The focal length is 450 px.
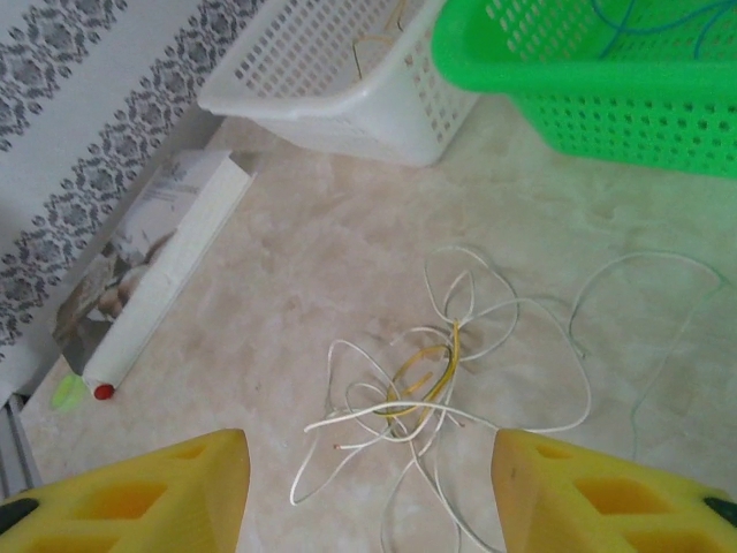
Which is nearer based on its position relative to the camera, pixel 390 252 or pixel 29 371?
pixel 390 252

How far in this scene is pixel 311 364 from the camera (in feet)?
1.029

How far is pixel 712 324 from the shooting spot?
19.0 centimetres

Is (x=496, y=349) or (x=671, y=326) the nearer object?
(x=671, y=326)

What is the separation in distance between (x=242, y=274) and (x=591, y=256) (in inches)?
11.73

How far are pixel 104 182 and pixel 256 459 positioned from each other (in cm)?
51.2

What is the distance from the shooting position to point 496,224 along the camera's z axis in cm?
28.2

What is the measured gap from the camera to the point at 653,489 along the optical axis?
67 millimetres

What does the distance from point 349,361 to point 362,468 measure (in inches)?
2.72

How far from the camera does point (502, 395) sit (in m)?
0.227

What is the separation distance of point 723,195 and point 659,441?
0.401ft

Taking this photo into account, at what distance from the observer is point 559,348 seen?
0.731ft

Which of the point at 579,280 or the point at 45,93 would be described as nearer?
the point at 579,280

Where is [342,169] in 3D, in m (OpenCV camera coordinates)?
(-0.024, -0.101, 0.412)

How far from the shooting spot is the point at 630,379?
19.8 cm

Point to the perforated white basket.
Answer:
(346, 80)

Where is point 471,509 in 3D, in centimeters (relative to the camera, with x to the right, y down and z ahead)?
(4.8, 10.6, 20.9)

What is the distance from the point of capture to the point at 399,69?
0.246m
